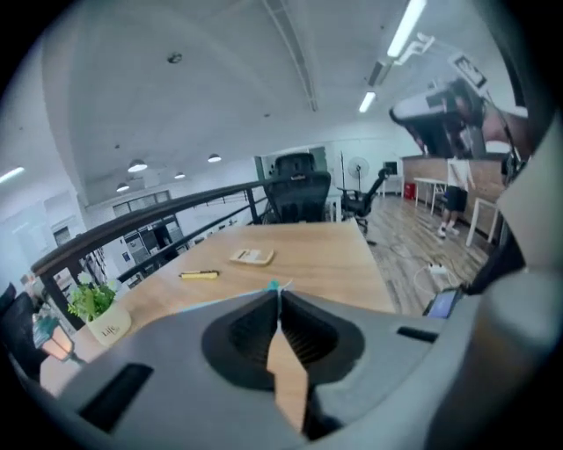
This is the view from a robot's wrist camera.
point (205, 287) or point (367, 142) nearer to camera Point (205, 287)
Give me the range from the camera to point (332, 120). 400 cm
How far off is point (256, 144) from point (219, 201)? 327 cm
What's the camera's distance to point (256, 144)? 505 cm
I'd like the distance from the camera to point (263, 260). 43 cm
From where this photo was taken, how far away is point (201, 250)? 59 cm
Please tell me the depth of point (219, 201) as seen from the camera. 629 cm
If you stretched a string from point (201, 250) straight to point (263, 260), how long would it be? 37 cm
